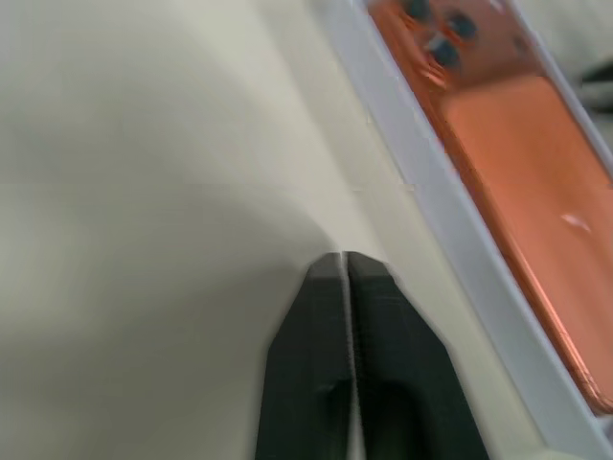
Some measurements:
In the actual world, the point at [484, 351] is how far from the point at [213, 57] in metres? Return JSON.
Answer:
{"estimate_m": 0.128}
how far apart the point at [398, 149] and the point at [216, 54]
Answer in metres. Return JSON.
Answer:
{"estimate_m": 0.069}
Let me know the depth of the point at [525, 436]. Answer in metres. Return JSON.
Answer:
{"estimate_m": 0.122}
what depth is the point at [504, 172] at
Answer in metres. Return JSON.
Answer:
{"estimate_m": 0.120}
What distance separates the point at [484, 351] from the camera in metres? Return JSON.
Answer:
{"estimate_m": 0.121}
Estimate the real-world distance between the point at [525, 436] and the point at [504, 172]. Answer in metres. Return JSON.
Answer:
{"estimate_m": 0.087}
